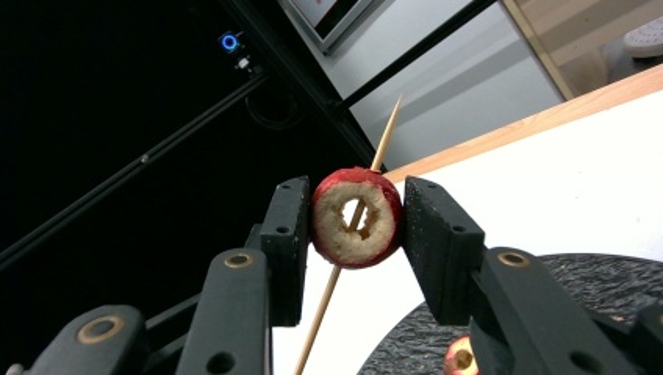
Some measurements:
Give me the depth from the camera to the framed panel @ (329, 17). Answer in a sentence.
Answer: The z-distance from the camera to the framed panel @ (329, 17) is 1451 millimeters.
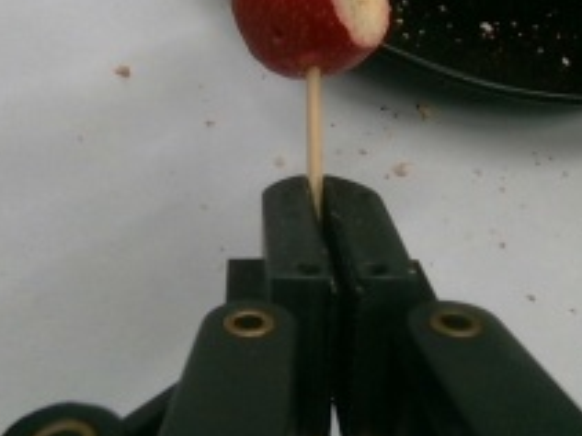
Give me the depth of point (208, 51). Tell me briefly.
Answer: The z-distance from the camera to point (208, 51) is 193 millimeters.
